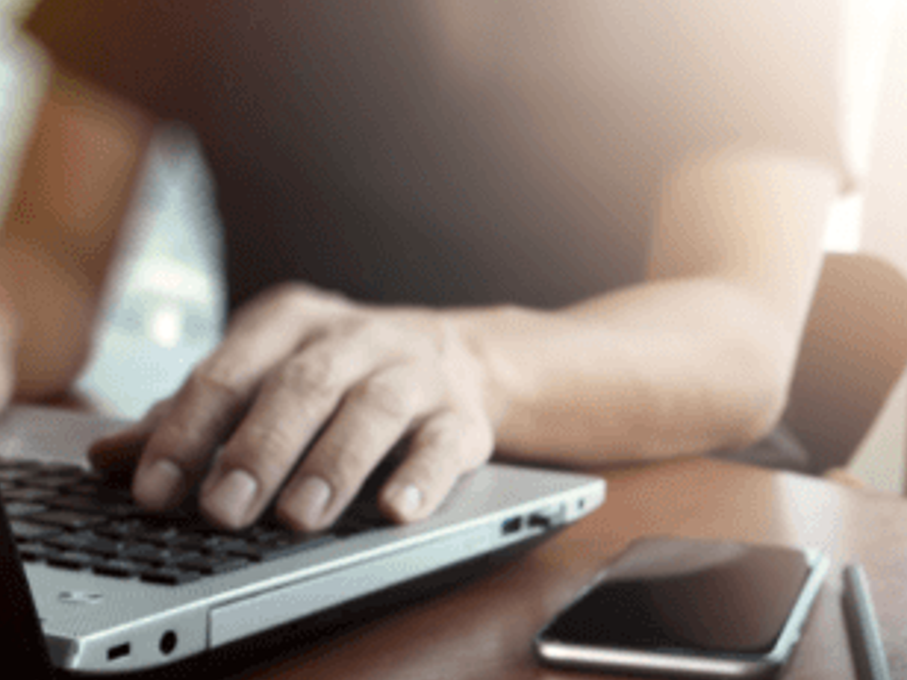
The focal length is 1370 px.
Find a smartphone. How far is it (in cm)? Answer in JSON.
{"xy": [690, 610], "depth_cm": 44.9}
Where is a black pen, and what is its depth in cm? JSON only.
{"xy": [873, 669], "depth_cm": 41.9}
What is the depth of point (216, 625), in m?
0.377
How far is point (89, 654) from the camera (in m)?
0.339
